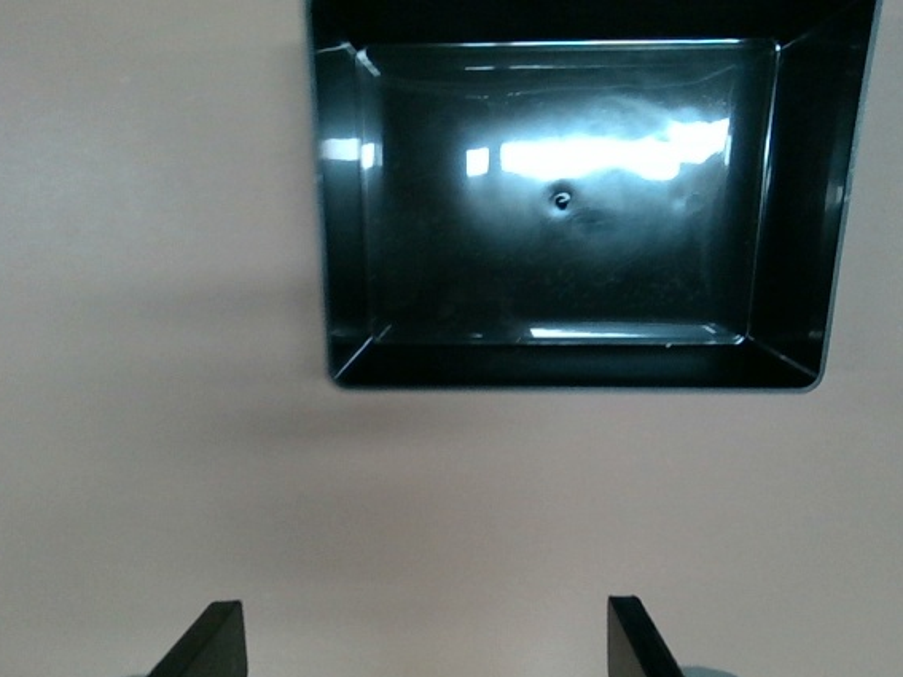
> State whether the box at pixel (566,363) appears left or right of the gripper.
right
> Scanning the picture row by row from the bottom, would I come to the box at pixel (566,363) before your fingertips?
no
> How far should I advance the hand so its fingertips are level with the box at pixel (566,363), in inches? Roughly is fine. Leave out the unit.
12
